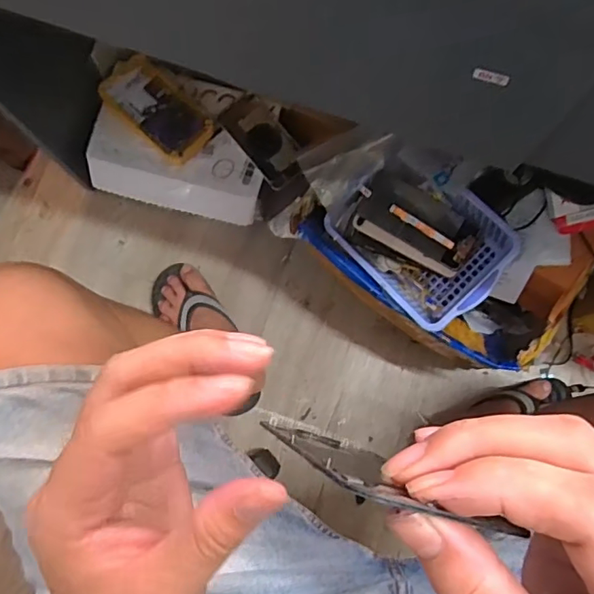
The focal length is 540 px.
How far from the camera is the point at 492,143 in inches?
28.58

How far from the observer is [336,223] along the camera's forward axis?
726 mm

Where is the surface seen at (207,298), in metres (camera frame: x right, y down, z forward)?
(-0.146, 0.004, 0.904)

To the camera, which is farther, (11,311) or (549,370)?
(549,370)

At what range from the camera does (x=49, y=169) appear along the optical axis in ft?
3.285

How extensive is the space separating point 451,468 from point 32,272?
1.254 ft

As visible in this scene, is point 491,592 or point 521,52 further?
point 521,52

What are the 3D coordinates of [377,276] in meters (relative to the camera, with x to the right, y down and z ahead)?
(0.107, -0.026, 0.711)

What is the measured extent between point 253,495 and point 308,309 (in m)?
0.749

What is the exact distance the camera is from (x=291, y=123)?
34.74 inches

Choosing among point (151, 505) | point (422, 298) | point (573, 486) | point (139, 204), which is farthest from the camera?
point (139, 204)

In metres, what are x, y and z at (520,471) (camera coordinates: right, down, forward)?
(0.064, 0.050, 0.148)

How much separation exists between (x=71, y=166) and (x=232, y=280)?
0.300m

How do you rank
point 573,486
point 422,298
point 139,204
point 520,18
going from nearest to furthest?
point 573,486, point 520,18, point 422,298, point 139,204

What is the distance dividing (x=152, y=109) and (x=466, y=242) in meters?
0.524

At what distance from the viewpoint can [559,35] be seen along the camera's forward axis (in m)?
0.607

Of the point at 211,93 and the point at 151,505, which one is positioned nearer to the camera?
the point at 151,505

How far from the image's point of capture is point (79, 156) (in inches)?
34.93

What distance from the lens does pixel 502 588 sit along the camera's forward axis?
15.1cm

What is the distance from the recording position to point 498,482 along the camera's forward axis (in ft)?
0.482

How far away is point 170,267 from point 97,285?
0.429ft

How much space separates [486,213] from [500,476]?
0.597 metres

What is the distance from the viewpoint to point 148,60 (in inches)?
35.72
